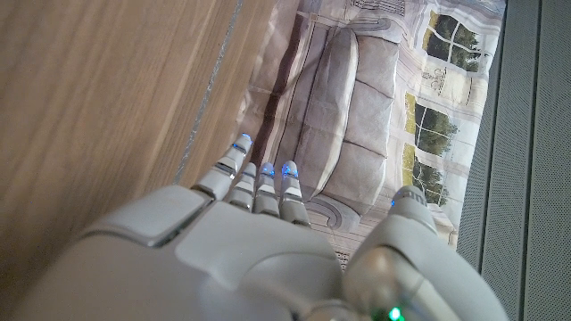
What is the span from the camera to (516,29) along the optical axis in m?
1.300

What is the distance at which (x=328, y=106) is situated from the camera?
1.893 ft

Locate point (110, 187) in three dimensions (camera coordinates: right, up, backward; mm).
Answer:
(-153, -16, -169)

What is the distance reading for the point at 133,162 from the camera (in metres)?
0.189

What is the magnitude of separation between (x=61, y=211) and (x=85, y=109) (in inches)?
2.58

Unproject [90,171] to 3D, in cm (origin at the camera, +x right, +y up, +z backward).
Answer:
(-14.5, -0.3, -14.5)

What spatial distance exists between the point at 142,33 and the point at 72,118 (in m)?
0.077

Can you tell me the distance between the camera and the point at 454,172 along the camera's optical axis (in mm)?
707

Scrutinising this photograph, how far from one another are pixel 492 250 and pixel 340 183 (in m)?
1.250

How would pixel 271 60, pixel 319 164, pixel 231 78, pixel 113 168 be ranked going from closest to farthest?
pixel 113 168, pixel 231 78, pixel 319 164, pixel 271 60

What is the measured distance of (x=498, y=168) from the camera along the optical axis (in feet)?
3.932

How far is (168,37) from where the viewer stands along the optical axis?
0.184m

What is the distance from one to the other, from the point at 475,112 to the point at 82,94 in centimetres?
102.4

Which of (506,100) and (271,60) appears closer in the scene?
(271,60)

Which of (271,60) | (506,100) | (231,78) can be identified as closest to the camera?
(231,78)

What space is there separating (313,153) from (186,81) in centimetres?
37.0

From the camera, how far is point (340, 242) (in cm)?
61.3

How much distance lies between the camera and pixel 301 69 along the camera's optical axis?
24.57 inches

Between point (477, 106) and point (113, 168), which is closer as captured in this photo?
point (113, 168)

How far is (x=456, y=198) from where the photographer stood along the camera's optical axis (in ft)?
2.293

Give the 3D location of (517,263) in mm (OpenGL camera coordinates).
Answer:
(1209, -471, -1053)

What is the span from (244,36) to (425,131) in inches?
26.75
